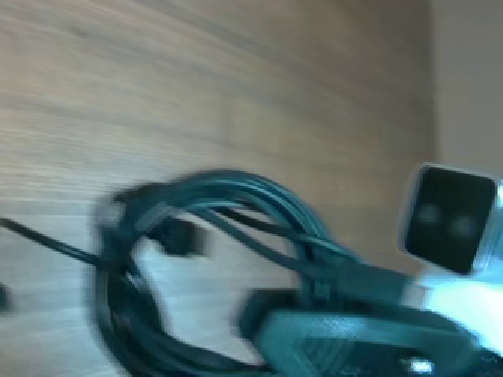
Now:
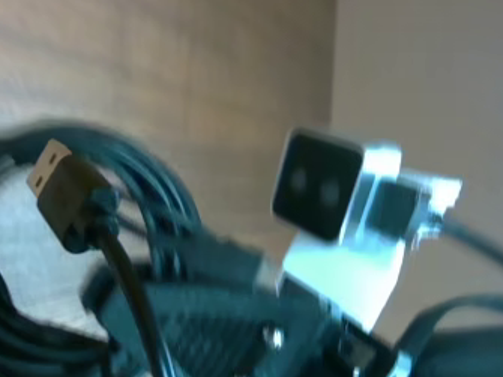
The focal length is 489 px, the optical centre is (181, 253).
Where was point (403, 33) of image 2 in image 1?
out of view
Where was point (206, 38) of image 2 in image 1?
[303, 109]
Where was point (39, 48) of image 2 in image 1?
[158, 133]
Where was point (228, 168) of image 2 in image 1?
[335, 228]
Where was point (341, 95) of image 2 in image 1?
[448, 149]
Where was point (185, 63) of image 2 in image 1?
[285, 134]
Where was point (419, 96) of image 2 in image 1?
out of view
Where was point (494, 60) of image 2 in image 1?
out of view
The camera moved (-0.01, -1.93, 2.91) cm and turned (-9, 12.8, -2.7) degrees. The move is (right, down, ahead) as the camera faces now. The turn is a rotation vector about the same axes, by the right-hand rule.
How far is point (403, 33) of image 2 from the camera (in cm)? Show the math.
In image 1: out of view, so can't triangulate
Depth ≈ 78.6 cm
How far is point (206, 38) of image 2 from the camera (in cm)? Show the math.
In image 1: (303, 109)
Lens distortion: small
With the camera's turn undone = (303, 109) rotated by (9, -12.8, 2.7) degrees = (204, 30)
Shift in y = 30 - 38 = -8 px, too small to triangulate
Depth ≈ 50.3 cm
